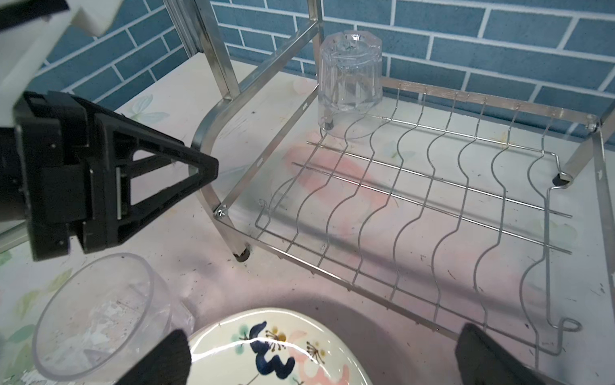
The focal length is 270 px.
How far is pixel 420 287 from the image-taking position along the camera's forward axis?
271mm

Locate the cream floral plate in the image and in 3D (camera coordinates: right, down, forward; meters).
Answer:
[281,367], at (-0.020, 0.131, 0.224)

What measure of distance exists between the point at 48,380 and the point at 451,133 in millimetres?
532

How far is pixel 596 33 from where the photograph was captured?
29.5cm

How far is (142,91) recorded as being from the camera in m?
0.636

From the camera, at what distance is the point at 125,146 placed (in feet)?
0.499

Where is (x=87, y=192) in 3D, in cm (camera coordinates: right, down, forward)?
(-10.5, 0.0, 13.6)

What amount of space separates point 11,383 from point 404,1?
0.612m

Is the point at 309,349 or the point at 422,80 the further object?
the point at 422,80

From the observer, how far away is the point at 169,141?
0.160 meters

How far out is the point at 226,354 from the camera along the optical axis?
0.769 feet

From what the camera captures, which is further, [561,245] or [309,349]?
[561,245]

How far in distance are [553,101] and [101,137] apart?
510mm

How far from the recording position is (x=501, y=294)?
0.840 ft

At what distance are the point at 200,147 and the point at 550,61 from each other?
0.436m

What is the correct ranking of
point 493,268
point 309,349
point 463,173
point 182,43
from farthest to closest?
point 182,43
point 463,173
point 493,268
point 309,349

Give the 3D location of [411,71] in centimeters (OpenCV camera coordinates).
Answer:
(17.8, -19.1, 44.8)

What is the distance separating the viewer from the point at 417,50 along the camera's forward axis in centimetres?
41.7
